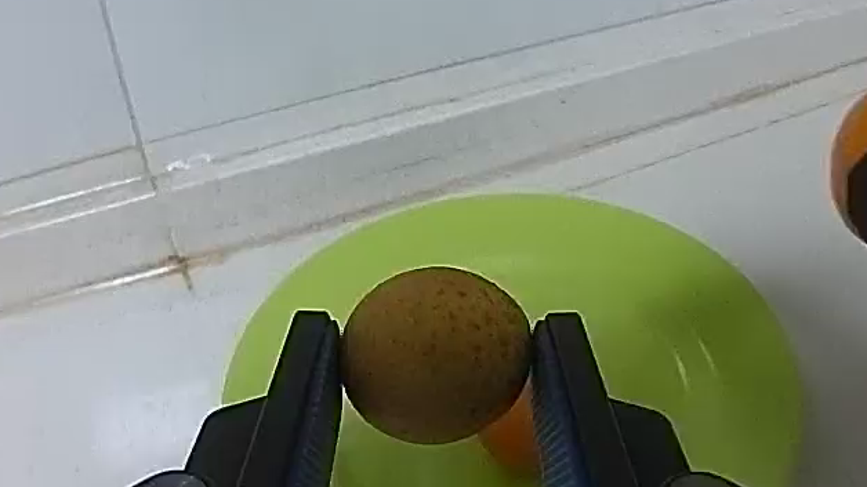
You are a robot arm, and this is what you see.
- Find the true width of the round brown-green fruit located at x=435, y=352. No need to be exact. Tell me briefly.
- 25 mm wide.
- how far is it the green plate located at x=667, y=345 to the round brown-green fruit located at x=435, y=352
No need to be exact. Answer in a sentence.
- My estimate is 246 mm.
